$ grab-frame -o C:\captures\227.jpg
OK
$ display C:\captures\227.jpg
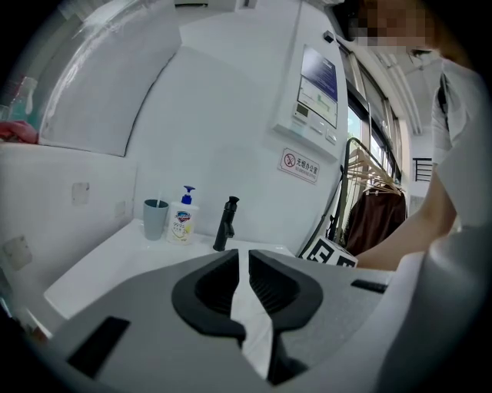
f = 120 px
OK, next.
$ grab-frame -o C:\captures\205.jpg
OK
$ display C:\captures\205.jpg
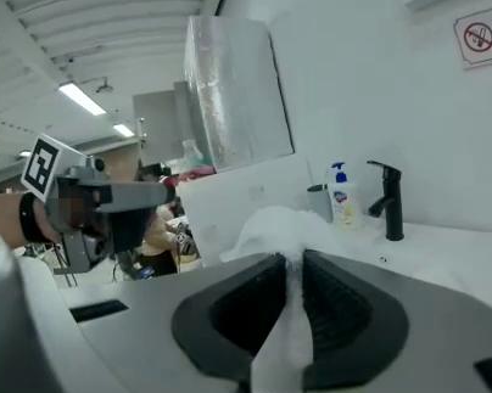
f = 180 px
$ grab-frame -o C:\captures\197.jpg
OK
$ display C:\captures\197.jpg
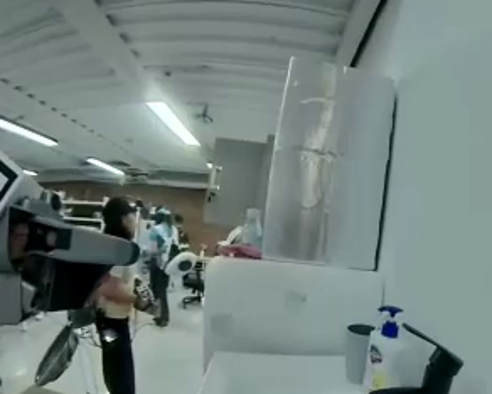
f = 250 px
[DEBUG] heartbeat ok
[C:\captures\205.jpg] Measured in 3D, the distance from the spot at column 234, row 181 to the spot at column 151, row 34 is 2.263m.
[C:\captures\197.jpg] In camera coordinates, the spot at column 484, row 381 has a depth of 0.186m.
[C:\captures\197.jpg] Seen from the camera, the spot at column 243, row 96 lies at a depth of 3.002m.
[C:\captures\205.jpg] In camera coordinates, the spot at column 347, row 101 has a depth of 0.455m.
